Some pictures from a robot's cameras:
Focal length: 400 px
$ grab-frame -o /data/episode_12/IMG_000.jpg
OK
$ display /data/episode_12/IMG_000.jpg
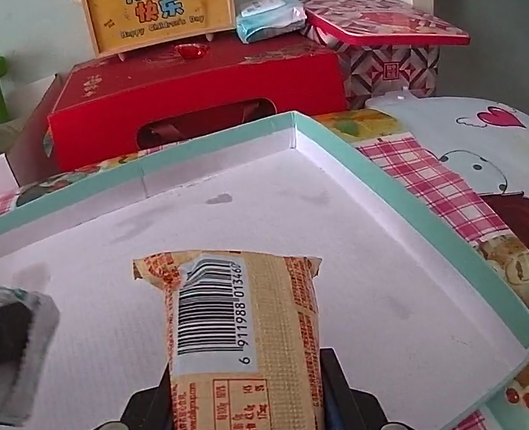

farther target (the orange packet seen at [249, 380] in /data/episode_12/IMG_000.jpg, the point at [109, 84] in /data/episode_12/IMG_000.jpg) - The point at [109, 84] in /data/episode_12/IMG_000.jpg
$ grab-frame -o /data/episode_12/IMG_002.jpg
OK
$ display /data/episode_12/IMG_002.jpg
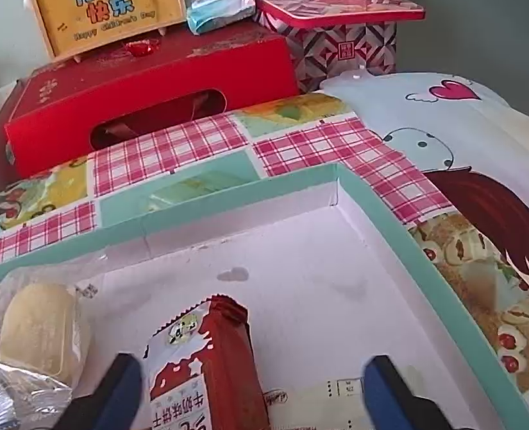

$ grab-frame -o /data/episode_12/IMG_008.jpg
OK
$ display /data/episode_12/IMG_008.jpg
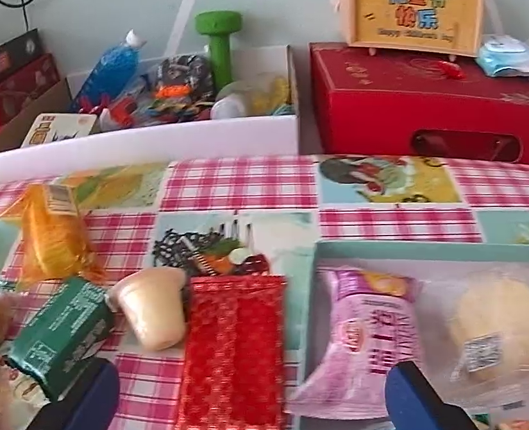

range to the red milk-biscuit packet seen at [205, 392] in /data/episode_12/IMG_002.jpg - 4.9 inches
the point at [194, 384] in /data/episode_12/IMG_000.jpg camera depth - 3.3 inches
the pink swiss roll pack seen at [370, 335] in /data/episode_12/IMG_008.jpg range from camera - 6.4 inches
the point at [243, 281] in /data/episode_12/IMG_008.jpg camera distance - 9.8 inches
